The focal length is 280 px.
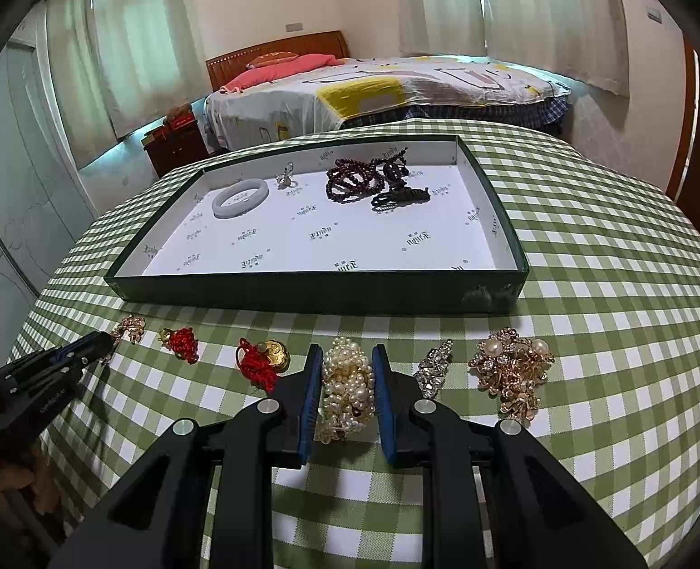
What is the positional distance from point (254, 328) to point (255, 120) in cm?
93.0

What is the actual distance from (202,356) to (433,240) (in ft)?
0.589

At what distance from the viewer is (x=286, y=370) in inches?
5.75

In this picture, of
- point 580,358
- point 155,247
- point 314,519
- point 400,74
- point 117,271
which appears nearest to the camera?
point 314,519

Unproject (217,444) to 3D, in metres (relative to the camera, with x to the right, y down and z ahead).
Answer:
(-0.038, 0.046, 0.064)

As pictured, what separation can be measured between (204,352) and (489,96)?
101.3cm

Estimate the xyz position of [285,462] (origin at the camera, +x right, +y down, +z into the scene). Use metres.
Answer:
(-0.017, 0.048, 0.063)

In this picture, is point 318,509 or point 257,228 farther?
point 257,228

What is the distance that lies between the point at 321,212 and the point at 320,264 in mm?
69

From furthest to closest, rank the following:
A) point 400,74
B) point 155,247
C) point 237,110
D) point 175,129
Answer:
point 175,129 > point 237,110 > point 400,74 > point 155,247

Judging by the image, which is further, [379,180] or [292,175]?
[292,175]

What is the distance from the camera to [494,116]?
73.8 centimetres

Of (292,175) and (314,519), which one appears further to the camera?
(292,175)

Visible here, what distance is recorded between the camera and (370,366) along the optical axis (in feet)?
0.387

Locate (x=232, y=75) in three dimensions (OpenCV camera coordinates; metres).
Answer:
(-1.005, -1.793, 1.739)

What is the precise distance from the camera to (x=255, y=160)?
31.0cm

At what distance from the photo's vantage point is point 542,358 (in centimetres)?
10.6

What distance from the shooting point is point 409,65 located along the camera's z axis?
0.926 meters

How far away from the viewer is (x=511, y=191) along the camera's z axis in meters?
0.235

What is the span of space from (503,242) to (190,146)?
227.0 cm

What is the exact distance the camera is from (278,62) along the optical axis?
5.298ft

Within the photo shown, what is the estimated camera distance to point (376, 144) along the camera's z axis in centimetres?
27.9

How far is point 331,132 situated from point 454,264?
41.3cm
